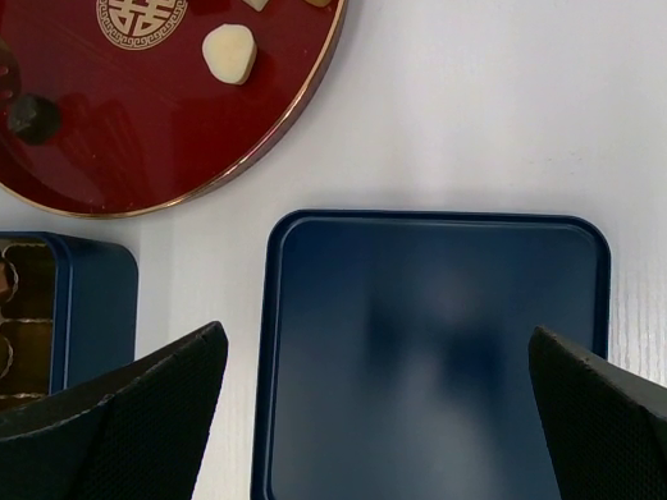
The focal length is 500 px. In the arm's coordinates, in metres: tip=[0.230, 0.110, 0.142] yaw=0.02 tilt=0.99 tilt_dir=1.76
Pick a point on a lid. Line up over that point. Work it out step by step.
Lid: pixel (434, 381)
Where the gripper would land: (438, 333)
Offset right in the image ≈ -0.002 m
Offset up in the image ≈ -0.027 m
Image right, in the arm's axes = (cos(yaw), sin(yaw)) = (cos(0.02), sin(0.02)) = (1.000, 0.020)
Image up, in the arm's axes = (-sin(yaw), cos(yaw)) = (-0.020, 1.000)
Move = offset right · image right + offset up · image up = -0.002 · (1.000, 0.020) + (-0.027) · (-0.020, 1.000) = (-0.001, -0.027) m
New position = tip + move = (0.230, 0.110) + (-0.001, -0.027) = (0.229, 0.083) m
Distance to move = √((-0.001)² + (-0.027)²) = 0.027 m
Lined up already (within 0.02 m)? 0.027 ≥ 0.02, so no
